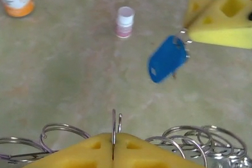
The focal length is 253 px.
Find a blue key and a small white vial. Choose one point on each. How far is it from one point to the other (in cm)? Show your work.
Blue key: pixel (167, 60), depth ~ 17.0 cm
Small white vial: pixel (124, 22), depth ~ 41.1 cm
Gap in the image plane ~ 5.6 cm
Depth gap = 41.1 - 17.0 = 24.1 cm
Distance = sqrt(gap in the image plane**2 + depth gap**2) = sqrt(5.6**2 + 24.1**2) = 24.7 cm
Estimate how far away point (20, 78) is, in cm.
38.1
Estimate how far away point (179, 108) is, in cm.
36.8
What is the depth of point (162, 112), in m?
0.362
